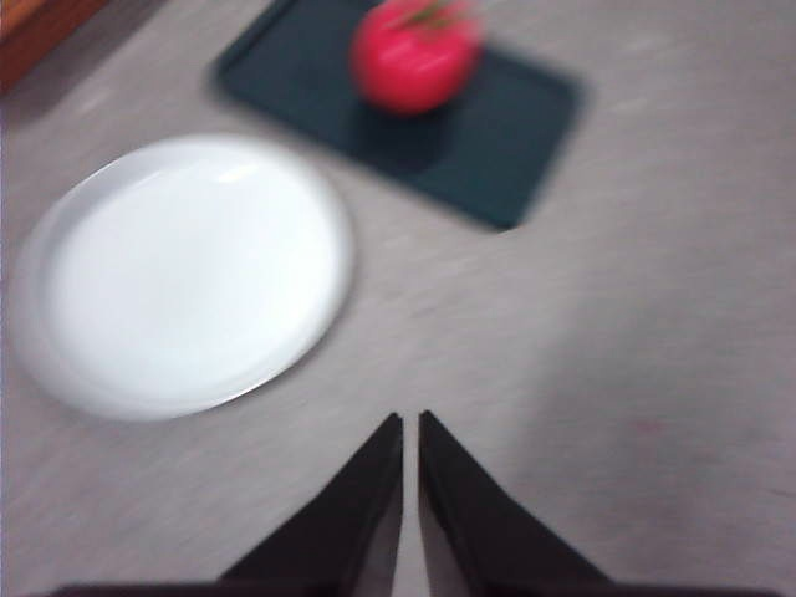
> Quick check: width of the plate, in cm?
21.9 centimeters
> Depth estimate for the tomato, please. Answer in cm.
38.2 centimeters
> Can you tell me whether the tray or the plate is closer to the camera?
the plate
